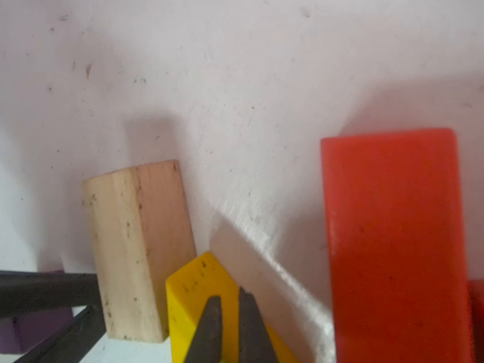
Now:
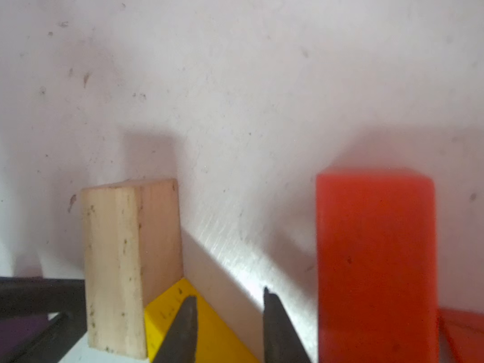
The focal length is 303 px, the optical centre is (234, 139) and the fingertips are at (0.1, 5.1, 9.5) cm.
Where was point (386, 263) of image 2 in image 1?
[405, 230]
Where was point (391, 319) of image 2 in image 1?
[414, 293]
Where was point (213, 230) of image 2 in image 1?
[223, 212]
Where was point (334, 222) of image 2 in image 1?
[343, 189]
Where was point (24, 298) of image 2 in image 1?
[50, 291]
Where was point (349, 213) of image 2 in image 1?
[359, 177]
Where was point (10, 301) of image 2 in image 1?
[36, 295]
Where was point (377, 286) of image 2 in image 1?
[396, 256]
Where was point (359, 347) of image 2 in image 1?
[380, 326]
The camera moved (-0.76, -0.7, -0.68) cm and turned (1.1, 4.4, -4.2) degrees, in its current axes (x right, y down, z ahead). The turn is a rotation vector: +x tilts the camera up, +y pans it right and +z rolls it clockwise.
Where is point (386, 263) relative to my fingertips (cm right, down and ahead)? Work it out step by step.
Same point in image 1: (405, 230)
Lens distortion: small, but non-square pixels can throw off triangulation
Estimated depth ~ 8.5 cm
Right of the camera ~ 4.3 cm
Down from the camera ~ 3.2 cm
Offset = (right, down, depth) - fingertips = (4.3, 3.2, 8.5) - (0.1, 5.1, 9.5) = (4.2, -1.9, -1.0) cm
If I closed now, would that point be between the fingertips? no
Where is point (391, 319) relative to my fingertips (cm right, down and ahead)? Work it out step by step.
Same point in image 1: (414, 293)
Lens distortion: small
Without the rotation = (414, 293) rotated by (-1.1, -4.4, 4.2) degrees = (374, 306)
Shift in x = 374 - 391 = -17 px
Pixels from centre = 374 - 234 = 140 px
Depth = (focal length * move right - pixels from centre * move ahead) / shift = (303 * (-0.76) - 140 * (-0.68)) / (-17) = (-230.28 - (-95.2)) / (-17) = -135.08 / (-17) = 7.9 cm
Right of the camera ~ 4.1 cm
Down from the camera ~ 4.4 cm
Offset = (right, down, depth) - fingertips = (4.1, 4.4, 7.9) - (0.1, 5.1, 9.5) = (4.0, -0.7, -1.6) cm
If I closed now, would that point be between the fingertips? maybe
